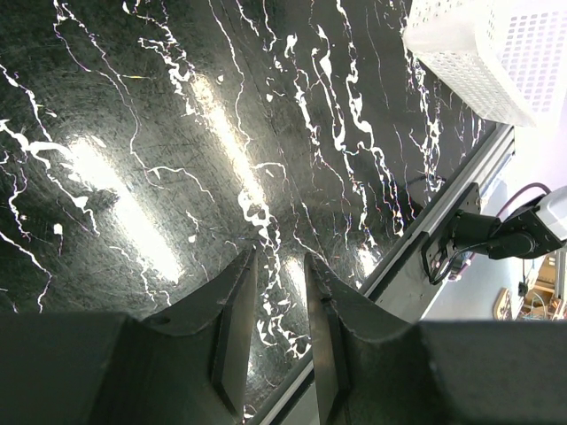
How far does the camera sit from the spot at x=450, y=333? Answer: 0.034 meters.
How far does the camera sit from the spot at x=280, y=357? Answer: 0.356 meters.
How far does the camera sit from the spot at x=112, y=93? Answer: 0.217 meters.
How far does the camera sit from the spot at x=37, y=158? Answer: 0.197 meters.
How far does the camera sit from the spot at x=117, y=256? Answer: 0.234 meters.
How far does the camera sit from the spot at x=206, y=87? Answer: 0.258 meters.
